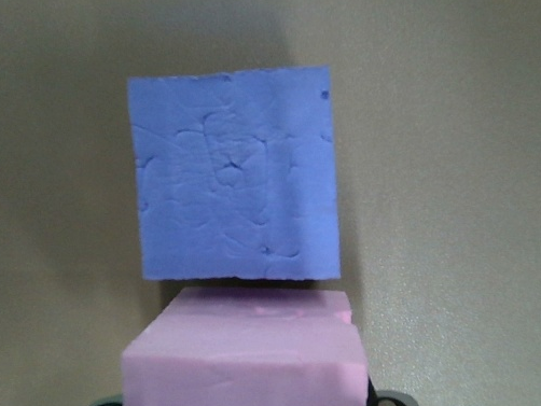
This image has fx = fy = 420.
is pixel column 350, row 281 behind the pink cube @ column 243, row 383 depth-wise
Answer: yes
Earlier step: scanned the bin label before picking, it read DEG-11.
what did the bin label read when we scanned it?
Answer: The bin label read DEG-11.
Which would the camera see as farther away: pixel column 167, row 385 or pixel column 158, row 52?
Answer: pixel column 158, row 52
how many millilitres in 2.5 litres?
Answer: There are 2500 millilitres in 2.5 litres.
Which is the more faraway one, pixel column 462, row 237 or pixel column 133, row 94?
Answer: pixel column 462, row 237
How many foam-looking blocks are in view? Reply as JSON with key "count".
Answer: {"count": 2}
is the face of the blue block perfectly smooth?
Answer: No, it's creased and dented.
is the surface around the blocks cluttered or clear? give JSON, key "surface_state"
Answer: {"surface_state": "clear"}
